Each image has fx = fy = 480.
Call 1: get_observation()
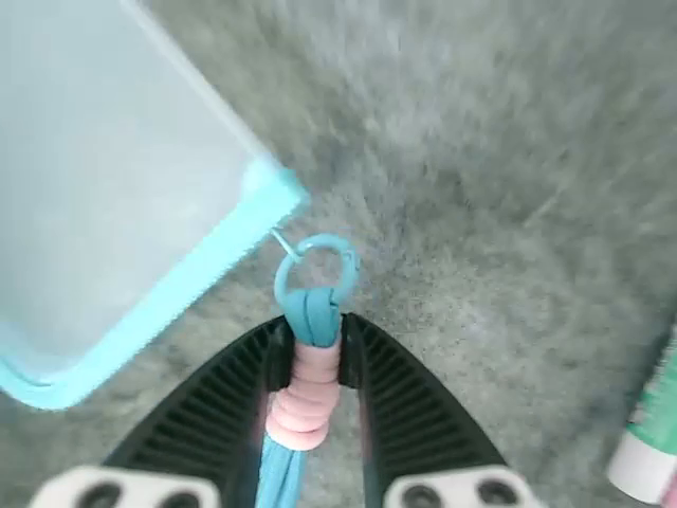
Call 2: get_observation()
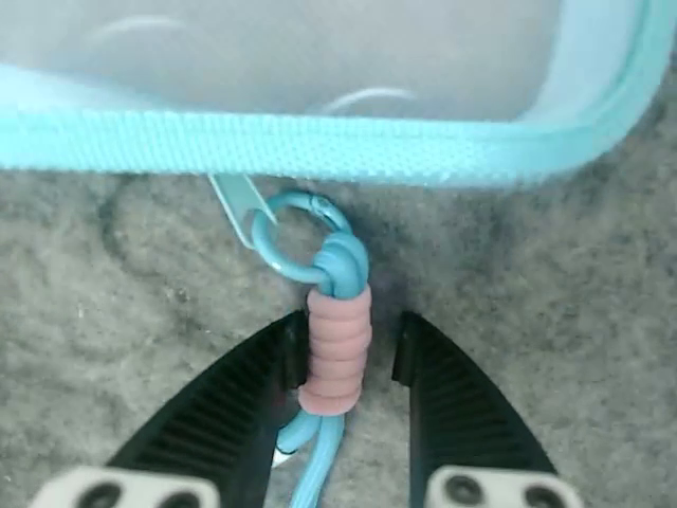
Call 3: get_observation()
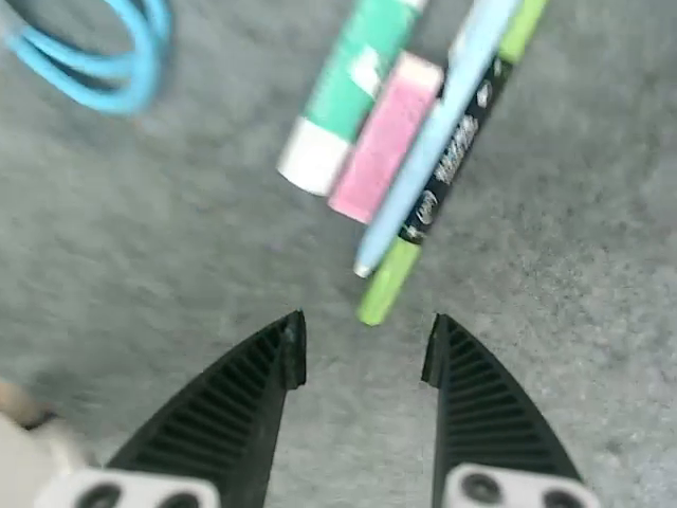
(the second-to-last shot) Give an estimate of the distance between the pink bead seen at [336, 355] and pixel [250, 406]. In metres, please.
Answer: 0.024
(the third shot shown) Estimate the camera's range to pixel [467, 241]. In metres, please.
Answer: 0.202
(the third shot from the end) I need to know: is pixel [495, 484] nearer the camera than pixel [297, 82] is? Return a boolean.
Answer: true
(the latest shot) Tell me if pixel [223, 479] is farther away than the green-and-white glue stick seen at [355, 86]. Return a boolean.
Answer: false
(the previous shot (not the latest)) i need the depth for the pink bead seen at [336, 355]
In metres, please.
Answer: 0.111
